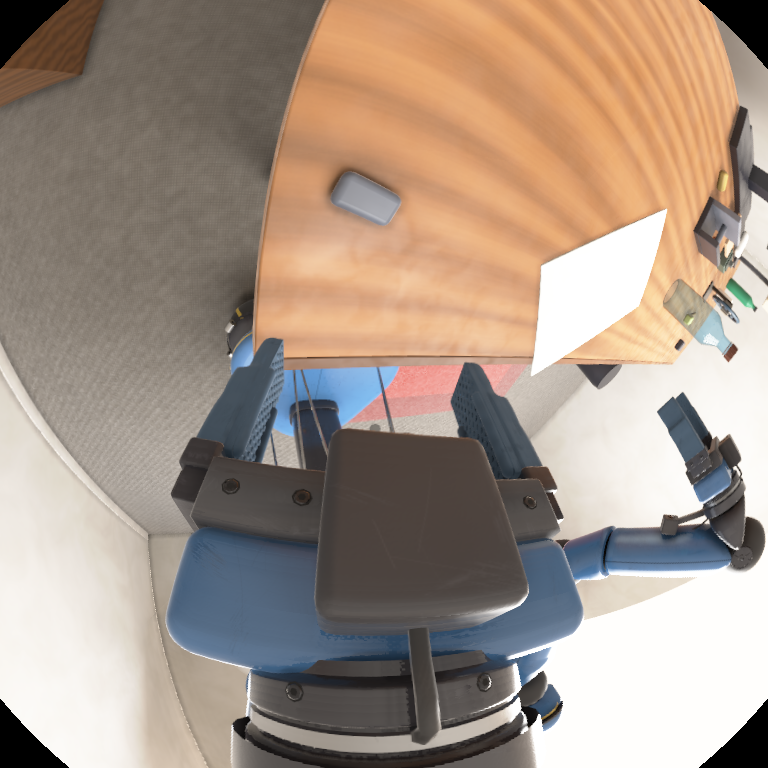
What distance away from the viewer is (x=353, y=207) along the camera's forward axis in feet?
0.531

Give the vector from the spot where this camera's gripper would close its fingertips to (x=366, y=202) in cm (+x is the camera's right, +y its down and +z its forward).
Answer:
(-0.5, -10.6, 0.4)

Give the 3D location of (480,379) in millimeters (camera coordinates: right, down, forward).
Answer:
(48, -2, 142)

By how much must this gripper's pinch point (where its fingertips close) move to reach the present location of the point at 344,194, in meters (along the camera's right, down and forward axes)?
(-0.018, -0.107, -0.005)

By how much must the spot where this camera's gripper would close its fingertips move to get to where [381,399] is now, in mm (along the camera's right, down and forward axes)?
(-8, 91, 1468)

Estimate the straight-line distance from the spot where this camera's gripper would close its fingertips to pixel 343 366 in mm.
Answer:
127

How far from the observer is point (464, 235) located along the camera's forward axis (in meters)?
0.216

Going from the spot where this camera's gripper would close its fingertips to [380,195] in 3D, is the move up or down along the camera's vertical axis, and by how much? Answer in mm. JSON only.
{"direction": "up", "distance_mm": 111}

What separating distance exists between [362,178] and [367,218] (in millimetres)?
28

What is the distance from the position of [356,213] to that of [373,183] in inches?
0.89

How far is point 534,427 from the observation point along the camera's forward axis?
320.0 cm

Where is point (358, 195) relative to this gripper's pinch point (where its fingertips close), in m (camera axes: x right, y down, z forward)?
(-0.010, -0.108, -0.002)

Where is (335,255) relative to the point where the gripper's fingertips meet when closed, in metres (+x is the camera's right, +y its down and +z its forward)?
(-0.028, -0.084, 0.037)

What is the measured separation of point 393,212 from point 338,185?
41 mm

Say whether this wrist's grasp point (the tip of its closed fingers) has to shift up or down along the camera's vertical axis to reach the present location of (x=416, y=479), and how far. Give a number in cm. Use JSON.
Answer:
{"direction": "down", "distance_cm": 2.2}

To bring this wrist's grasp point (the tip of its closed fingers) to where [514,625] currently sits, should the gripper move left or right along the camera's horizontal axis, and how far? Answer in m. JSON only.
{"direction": "right", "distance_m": 0.033}

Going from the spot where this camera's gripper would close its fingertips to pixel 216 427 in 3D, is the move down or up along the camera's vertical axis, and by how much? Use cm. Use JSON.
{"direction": "down", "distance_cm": 2.1}

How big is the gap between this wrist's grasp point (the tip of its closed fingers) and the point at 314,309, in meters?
0.095

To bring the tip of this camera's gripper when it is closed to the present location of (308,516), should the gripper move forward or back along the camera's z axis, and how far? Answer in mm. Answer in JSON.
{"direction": "back", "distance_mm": 97}

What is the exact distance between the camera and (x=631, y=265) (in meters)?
0.319
